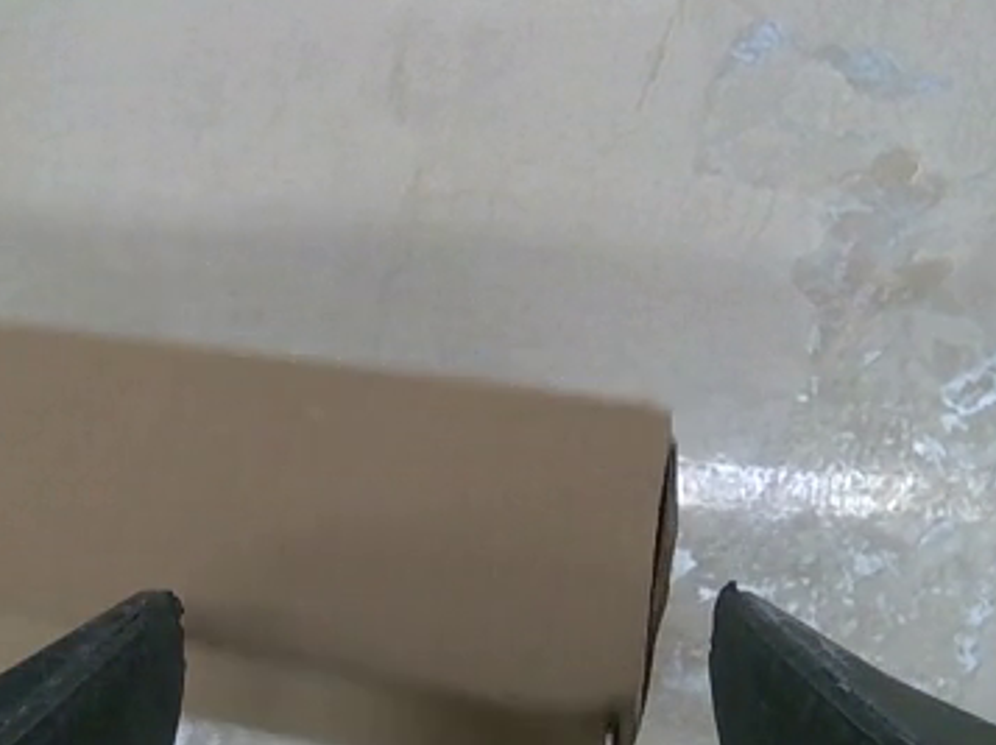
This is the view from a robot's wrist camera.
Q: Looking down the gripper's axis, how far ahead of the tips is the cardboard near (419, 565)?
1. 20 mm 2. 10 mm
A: 1
